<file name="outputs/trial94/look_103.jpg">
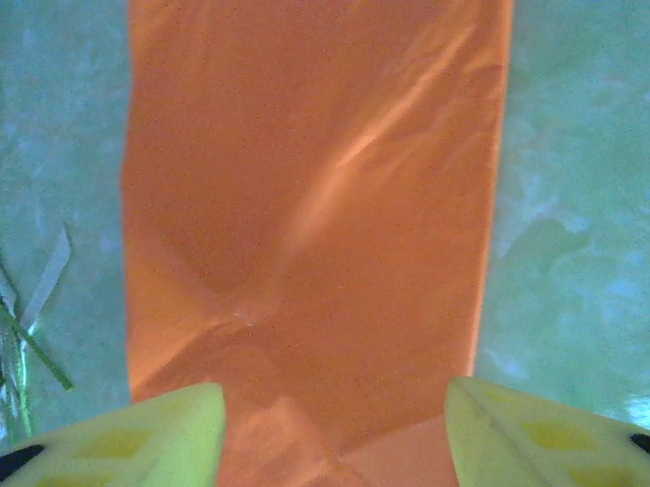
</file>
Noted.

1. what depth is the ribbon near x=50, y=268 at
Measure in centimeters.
Estimated at 39.9 cm.
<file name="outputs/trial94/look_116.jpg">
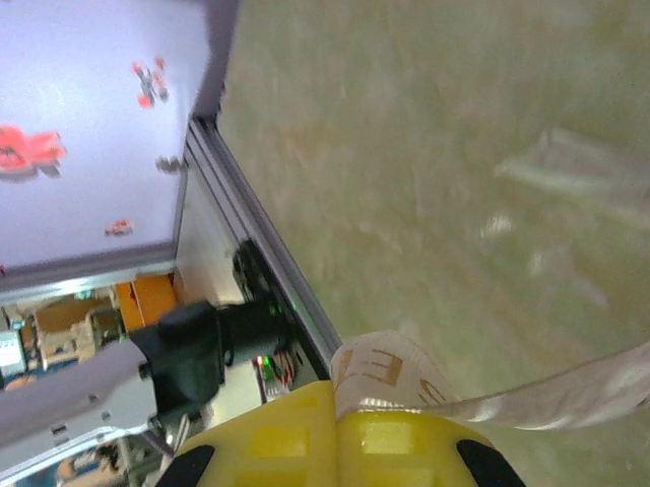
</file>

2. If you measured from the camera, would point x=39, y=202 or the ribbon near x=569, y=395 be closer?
It's the ribbon near x=569, y=395.
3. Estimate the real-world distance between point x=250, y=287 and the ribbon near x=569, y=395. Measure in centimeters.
Around 33.0 cm.
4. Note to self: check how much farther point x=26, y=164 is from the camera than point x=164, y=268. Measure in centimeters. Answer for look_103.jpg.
Around 6.2 cm deeper.
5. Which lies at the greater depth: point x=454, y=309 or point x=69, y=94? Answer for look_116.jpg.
Point x=69, y=94 sits farther back.
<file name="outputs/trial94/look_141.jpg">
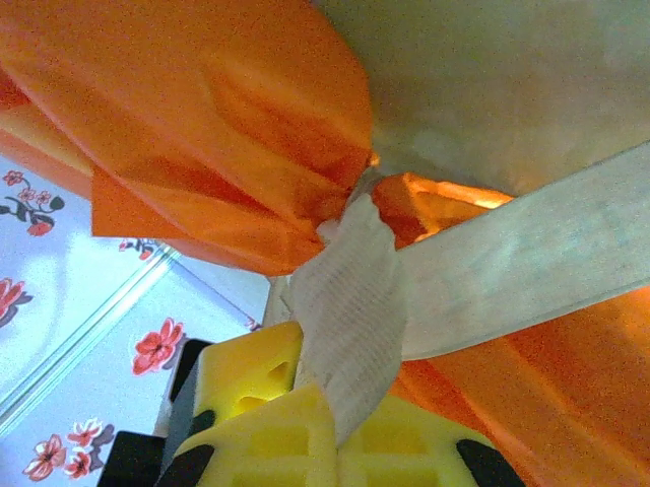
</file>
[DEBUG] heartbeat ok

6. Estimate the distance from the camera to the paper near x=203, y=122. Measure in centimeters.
About 9.7 cm.
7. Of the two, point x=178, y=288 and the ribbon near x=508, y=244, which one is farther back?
That would be point x=178, y=288.
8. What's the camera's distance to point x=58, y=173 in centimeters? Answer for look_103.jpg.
Maybe 38.3 cm.
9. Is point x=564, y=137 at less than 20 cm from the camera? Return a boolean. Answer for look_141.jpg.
true
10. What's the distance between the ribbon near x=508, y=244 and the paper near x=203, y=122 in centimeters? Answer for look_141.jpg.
Roughly 7.9 cm.
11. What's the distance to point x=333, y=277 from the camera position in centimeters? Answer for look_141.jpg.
It's 8.5 cm away.
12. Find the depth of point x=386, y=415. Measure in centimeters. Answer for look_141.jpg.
Somewhere near 7.2 cm.
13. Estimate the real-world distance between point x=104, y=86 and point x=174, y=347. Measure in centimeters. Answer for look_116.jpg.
Around 34.3 cm, point to point.
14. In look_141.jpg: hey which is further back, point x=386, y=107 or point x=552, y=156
Point x=386, y=107 is the more distant one.
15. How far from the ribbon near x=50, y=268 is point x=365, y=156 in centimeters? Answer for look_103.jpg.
Estimated: 34.7 cm.
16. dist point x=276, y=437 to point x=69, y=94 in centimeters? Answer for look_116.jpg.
approx 53.3 cm
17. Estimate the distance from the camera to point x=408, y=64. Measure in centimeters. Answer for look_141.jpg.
11.3 cm.
